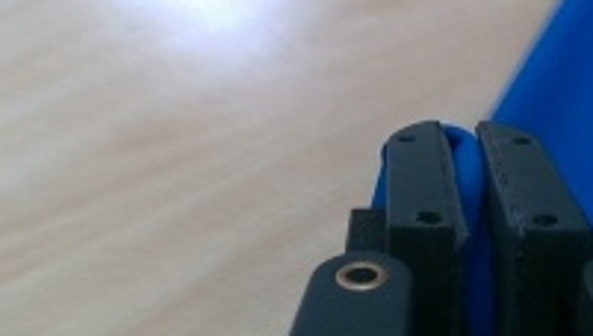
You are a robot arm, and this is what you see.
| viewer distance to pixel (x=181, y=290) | 17.4 centimeters |
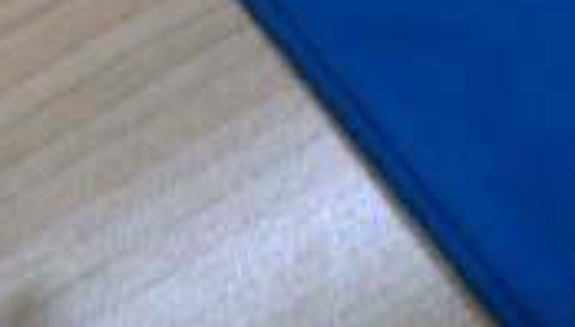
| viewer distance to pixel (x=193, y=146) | 12.6 centimeters |
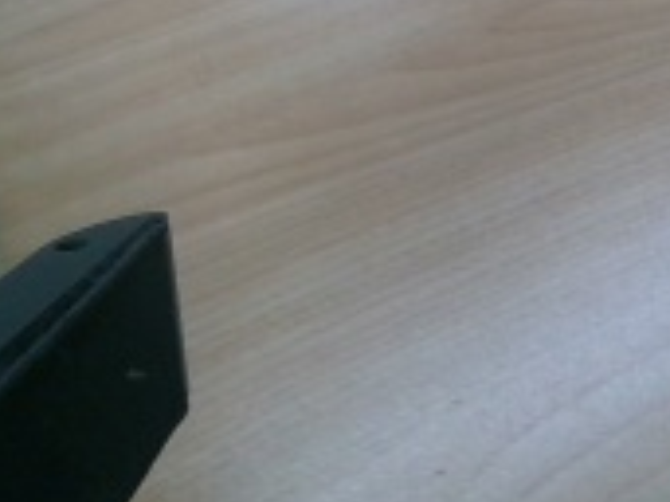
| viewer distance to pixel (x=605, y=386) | 18.8 centimeters |
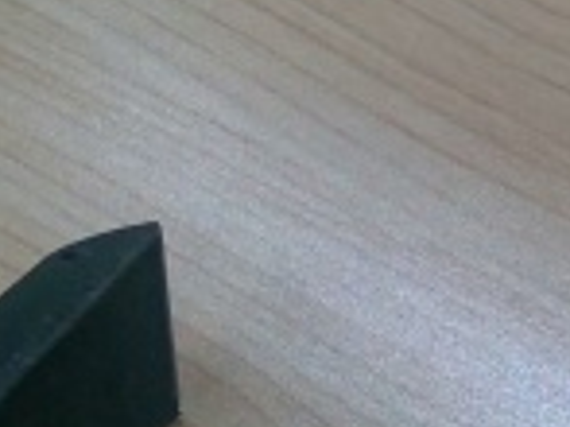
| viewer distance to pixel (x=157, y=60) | 13.1 centimeters |
